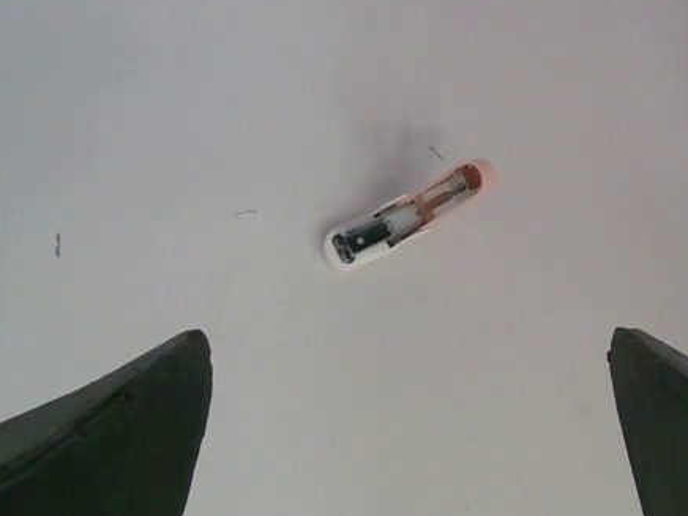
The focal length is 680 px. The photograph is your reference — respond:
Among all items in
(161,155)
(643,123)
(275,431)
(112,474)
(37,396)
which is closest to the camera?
(112,474)

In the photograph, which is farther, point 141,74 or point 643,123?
point 643,123

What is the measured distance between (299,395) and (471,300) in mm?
126

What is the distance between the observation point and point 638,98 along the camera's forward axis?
1.715 feet

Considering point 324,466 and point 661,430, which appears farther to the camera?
point 324,466

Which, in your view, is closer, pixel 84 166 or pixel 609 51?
pixel 84 166

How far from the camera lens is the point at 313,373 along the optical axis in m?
0.395

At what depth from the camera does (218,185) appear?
0.411 meters

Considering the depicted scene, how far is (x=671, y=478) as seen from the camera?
0.356 feet

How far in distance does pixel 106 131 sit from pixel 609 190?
1.126 ft

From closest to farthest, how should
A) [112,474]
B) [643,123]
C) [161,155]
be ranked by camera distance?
1. [112,474]
2. [161,155]
3. [643,123]

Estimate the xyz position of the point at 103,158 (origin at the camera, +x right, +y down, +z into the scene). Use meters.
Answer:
(-0.133, -0.055, 0.398)

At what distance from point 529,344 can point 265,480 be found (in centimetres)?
18.6

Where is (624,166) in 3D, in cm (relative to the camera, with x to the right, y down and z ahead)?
(21.4, -7.0, 50.0)

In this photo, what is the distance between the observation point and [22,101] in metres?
0.395

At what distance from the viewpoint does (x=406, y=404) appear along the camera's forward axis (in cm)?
40.4

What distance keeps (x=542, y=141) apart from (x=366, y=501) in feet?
0.909

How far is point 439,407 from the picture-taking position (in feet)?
1.343

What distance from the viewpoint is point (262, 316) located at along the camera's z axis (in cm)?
39.7

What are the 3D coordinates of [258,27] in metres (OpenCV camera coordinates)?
(-0.054, -0.148, 0.447)

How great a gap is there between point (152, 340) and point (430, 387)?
16.2 centimetres

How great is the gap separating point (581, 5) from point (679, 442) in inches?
19.96

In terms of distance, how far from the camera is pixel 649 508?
0.119 metres
